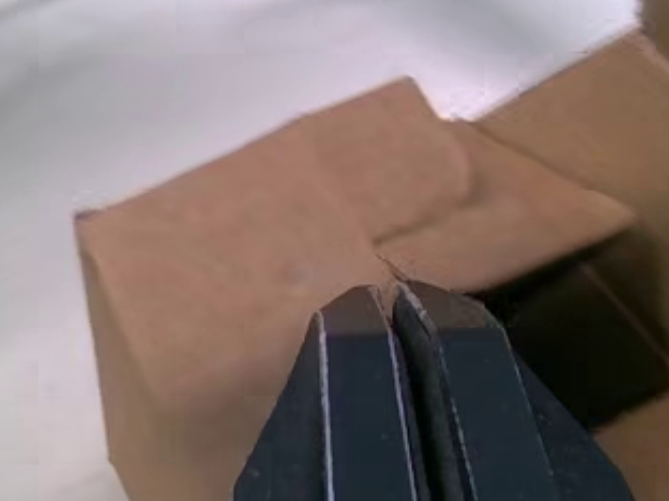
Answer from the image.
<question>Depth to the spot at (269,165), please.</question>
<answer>0.122m</answer>
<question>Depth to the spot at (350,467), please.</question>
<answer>0.064m</answer>
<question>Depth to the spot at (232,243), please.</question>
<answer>0.114m</answer>
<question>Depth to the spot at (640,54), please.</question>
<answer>0.111m</answer>
